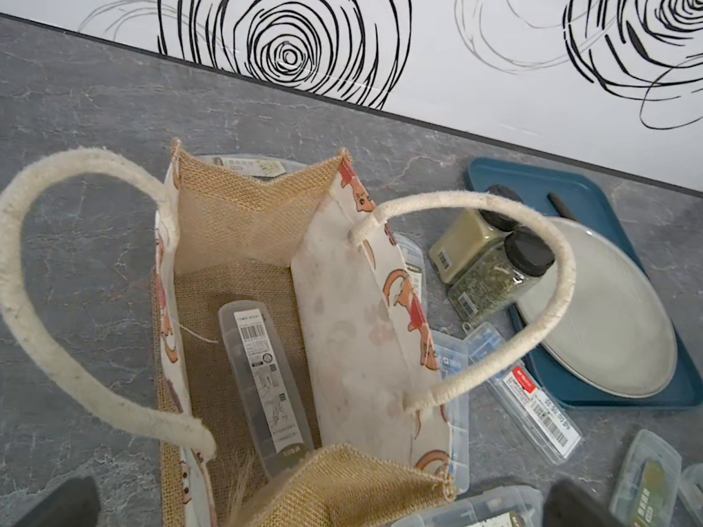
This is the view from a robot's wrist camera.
1. Relative to the gripper, how far over to the left or right is the canvas bag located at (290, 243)?
1: 2.5 centimeters to the right
2: 2.5 centimeters to the left
2
2. Forward distance along the tool axis, fingertips to the canvas bag?
1: 13.1 centimeters
2: 27.7 centimeters
2
